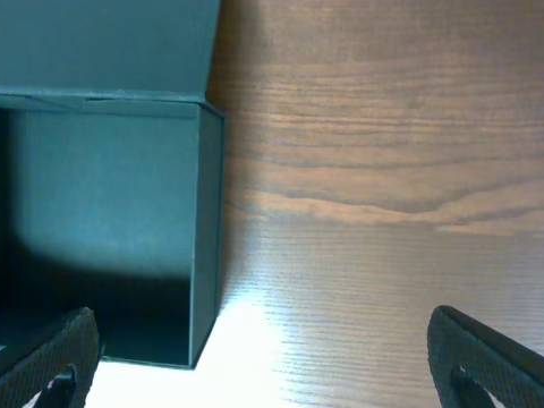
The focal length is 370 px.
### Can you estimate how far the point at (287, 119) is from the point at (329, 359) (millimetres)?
around 213 millimetres

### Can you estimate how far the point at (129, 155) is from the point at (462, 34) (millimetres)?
around 287 millimetres

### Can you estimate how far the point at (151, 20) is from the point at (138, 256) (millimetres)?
around 191 millimetres

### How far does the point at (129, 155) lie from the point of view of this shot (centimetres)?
around 31 centimetres

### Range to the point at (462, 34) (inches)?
around 11 inches

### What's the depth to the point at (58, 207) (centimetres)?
around 32 centimetres

